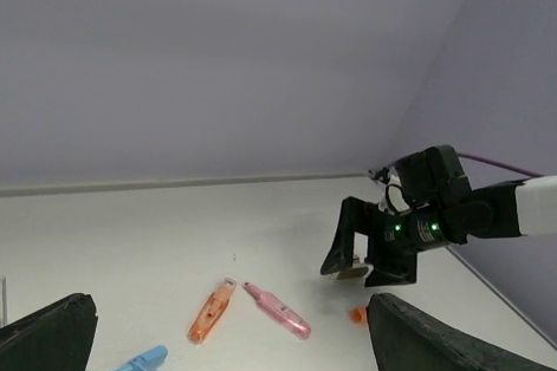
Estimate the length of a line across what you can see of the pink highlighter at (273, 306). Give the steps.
Real size ~ 11.6 cm
Endpoints: (244, 283), (309, 335)
Size in pixels = sqrt((309 - 244)**2 + (335 - 283)**2) = 83 px
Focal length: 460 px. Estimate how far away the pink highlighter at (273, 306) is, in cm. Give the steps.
Depth = focal length * real size / size in pixels = 460 * 11.6 / 83 = 64.3 cm
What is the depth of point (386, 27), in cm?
84.2
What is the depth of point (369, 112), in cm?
97.3
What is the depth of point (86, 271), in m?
0.603
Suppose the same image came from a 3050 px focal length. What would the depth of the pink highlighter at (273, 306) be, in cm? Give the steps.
Depth = focal length * real size / size in pixels = 3050 * 11.6 / 83 = 426.3 cm
